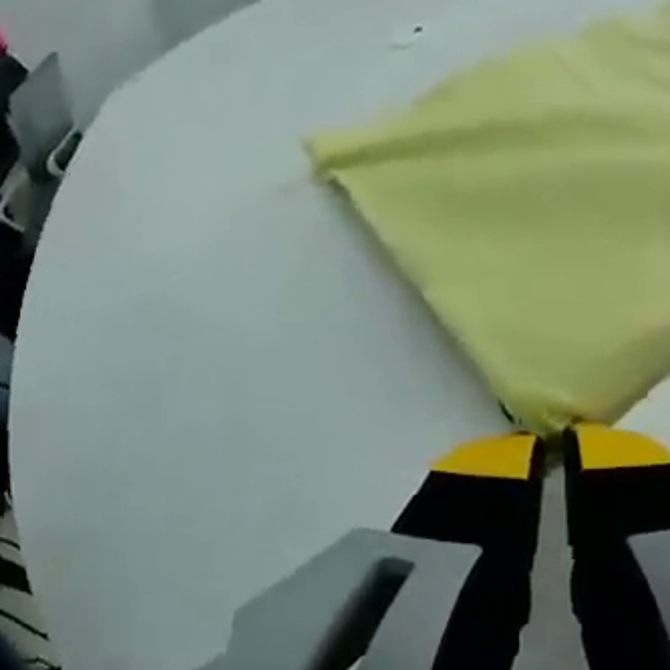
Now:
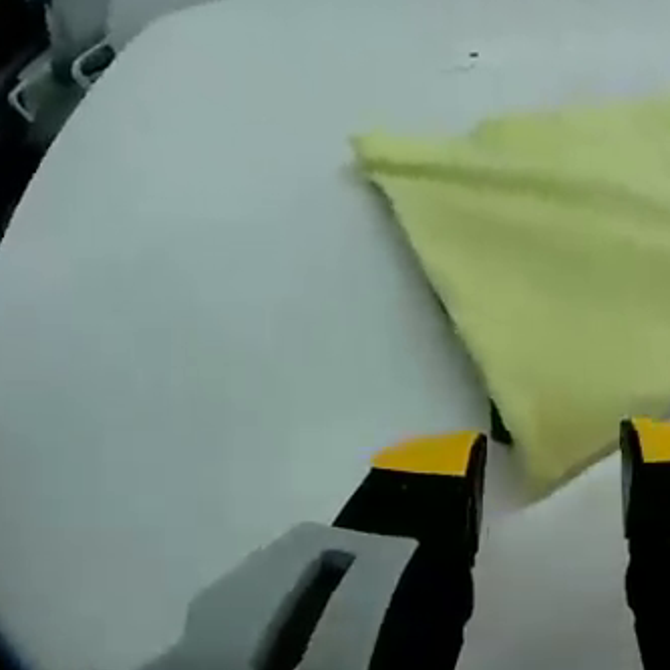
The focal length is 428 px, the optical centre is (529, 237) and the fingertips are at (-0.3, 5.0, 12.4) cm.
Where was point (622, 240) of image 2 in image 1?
[597, 168]
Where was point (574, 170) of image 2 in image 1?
[532, 109]
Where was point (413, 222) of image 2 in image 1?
[373, 209]
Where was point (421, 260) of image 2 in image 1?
[388, 245]
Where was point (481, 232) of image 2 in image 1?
[445, 199]
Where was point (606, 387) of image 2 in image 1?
[612, 329]
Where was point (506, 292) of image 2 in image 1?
[479, 255]
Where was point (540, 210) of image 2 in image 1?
[503, 161]
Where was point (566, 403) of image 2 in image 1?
[570, 357]
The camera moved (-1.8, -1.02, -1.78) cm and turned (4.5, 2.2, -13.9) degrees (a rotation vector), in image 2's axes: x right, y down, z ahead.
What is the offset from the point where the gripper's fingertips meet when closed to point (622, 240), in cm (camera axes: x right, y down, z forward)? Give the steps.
Same point in image 1: (597, 168)
Lens distortion: small
Without the rotation = (597, 168) rotated by (-4.5, -2.2, 13.9) degrees = (590, 218)
Shift in x = 590 - 622 = -32 px
Pixels from centre = 590 - 529 = 61 px
Depth = (focal length · move right - pixels from centre · move ahead) / shift = (428 · (-1.8) - 61 · (-1.78)) / (-32) = (-770.4 - (-108.58)) / (-32) = -661.82 / (-32) = 20.7 cm
Right of the camera = (x - centre x) · depth / focal length = (622 - 529) · 20.7 / 428 = 4.5 cm
Down from the camera = (y - centre y) · depth / focal length = (240 - 237) · 20.7 / 428 = 0.1 cm
From the fingertips = (right, down, depth) - fingertips = (4.5, 0.1, 20.7) - (-0.3, 5.0, 12.4) = (4.8, -4.9, 8.3) cm
Between the fingers? no
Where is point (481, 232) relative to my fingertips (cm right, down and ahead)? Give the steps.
Same point in image 1: (445, 199)
Lens distortion: small
Without the rotation = (445, 199) rotated by (-4.5, -2.2, 13.9) degrees = (436, 211)
Shift in x = 436 - 481 = -45 px
Pixels from centre = 436 - 529 = -93 px
Depth = (focal length · move right - pixels from centre · move ahead) / shift = (428 · (-1.8) - (-93) · (-1.78)) / (-45) = (-770.4 - 165.54) / (-45) = -935.94 / (-45) = 20.8 cm
Right of the camera = (x - centre x) · depth / focal length = (481 - 529) · 20.8 / 428 = -2.3 cm
Down from the camera = (y - centre y) · depth / focal length = (232 - 237) · 20.8 / 428 = -0.2 cm
From the fingertips = (right, down, depth) - fingertips = (-2.3, -0.2, 20.8) - (-0.3, 5.0, 12.4) = (-2.0, -5.2, 8.4) cm
Between the fingers? no
